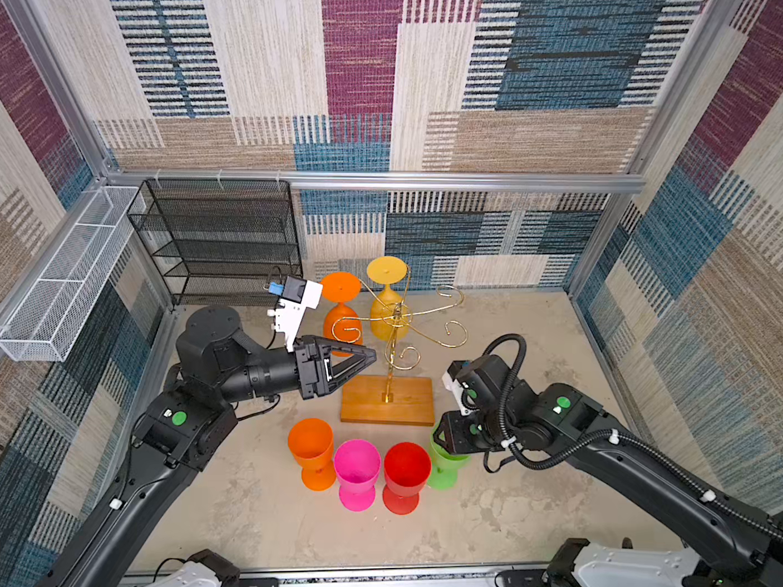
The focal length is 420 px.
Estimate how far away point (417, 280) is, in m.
1.254
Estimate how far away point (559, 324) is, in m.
1.157
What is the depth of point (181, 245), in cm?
110.9
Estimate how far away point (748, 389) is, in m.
0.715
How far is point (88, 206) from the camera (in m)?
0.865
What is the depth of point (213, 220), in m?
1.067
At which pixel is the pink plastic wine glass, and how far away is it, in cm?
(358, 462), 81.6 cm
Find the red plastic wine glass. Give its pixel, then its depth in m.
(407, 465), 0.780 m
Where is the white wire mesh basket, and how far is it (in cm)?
(45, 326), 71.3 cm
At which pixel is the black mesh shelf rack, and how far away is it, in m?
(192, 227), 1.077 m
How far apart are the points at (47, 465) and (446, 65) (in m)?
1.057
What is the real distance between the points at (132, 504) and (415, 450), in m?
0.479
